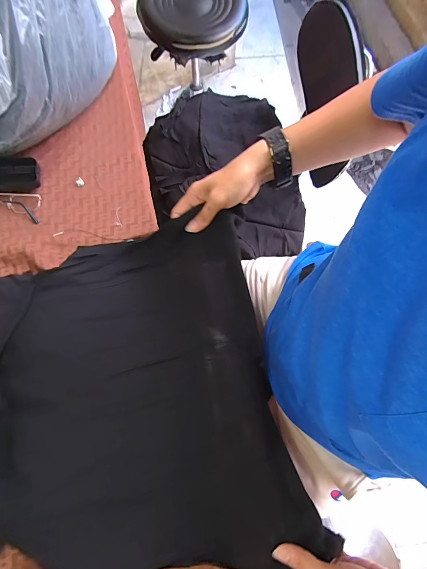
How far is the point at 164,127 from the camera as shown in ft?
2.26

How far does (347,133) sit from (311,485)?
511 millimetres

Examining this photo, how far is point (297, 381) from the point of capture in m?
0.39

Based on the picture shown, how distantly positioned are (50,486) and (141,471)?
0.333 feet

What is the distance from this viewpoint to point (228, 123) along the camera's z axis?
0.71m

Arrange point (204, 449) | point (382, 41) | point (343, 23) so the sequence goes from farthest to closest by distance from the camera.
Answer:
point (382, 41) > point (343, 23) > point (204, 449)

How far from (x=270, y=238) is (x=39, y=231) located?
1.413ft

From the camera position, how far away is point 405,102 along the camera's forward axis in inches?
11.57

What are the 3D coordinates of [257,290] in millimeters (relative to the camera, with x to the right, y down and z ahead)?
(83, 18, 544)

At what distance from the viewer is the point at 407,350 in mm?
223

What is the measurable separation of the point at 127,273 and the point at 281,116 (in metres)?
1.54

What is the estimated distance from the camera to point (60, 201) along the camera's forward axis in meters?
0.50

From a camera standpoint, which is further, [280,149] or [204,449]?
[280,149]

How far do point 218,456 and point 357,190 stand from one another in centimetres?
129.1

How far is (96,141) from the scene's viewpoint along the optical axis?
54.7cm

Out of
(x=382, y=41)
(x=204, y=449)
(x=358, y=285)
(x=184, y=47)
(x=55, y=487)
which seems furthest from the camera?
(x=382, y=41)

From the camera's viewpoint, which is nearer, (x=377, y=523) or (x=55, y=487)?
(x=55, y=487)

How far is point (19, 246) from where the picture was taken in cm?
44.7

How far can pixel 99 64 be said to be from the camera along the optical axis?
549mm

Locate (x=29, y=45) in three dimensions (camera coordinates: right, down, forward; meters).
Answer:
(-0.239, -0.301, 0.406)

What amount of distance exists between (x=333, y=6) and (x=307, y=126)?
36.2cm

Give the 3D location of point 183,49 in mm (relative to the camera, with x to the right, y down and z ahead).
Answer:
(-87, -646, 891)

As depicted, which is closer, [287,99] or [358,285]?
[358,285]
